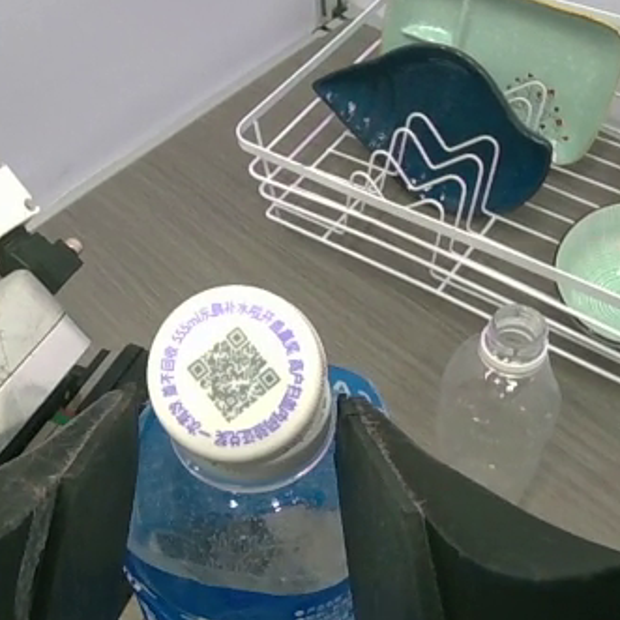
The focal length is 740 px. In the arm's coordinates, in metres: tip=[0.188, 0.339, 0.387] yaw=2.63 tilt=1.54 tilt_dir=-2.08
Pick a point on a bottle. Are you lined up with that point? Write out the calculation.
Bottle: pixel (501, 399)
Where the gripper would land, going straight down: (230, 413)
Offset right in the image ≈ 0.101 m
Offset up in the image ≈ 0.120 m
Image right, in the arm's axes = (cos(yaw), sin(yaw)) = (cos(2.63), sin(2.63)) = (-0.872, 0.490)
Image up, in the arm's axes = (-sin(yaw), cos(yaw)) = (-0.490, -0.872)
Move = offset right * image right + offset up * image up = 0.101 * (-0.872, 0.490) + 0.120 * (-0.490, -0.872) = (-0.147, -0.055) m
Target = tip + move = (0.188, 0.339) + (-0.147, -0.055) = (0.041, 0.284) m
Length of the move = sqrt((-0.147)^2 + (-0.055)^2) = 0.157 m
Lined up (within 0.02 m)? 0.157 >= 0.02, so no
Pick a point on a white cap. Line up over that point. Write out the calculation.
White cap: pixel (235, 373)
Where the gripper would land, going straight down: (230, 413)
Offset right in the image ≈ 0.005 m
Offset up in the image ≈ -0.012 m (measured in the arm's xy plane; from this camera angle, the point appears above the landing spot)
Image right, in the arm's axes = (cos(yaw), sin(yaw)) = (cos(2.63), sin(2.63)) = (-0.872, 0.490)
Image up, in the arm's axes = (-sin(yaw), cos(yaw)) = (-0.490, -0.872)
Move = offset right * image right + offset up * image up = 0.005 * (-0.872, 0.490) + (-0.012) * (-0.490, -0.872) = (0.002, 0.013) m
Target = tip + move = (0.188, 0.339) + (0.002, 0.013) = (0.190, 0.352) m
Length of the move = sqrt(0.002^2 + 0.013^2) = 0.013 m
Already lined up (within 0.02 m)? 0.013 < 0.02, so yes
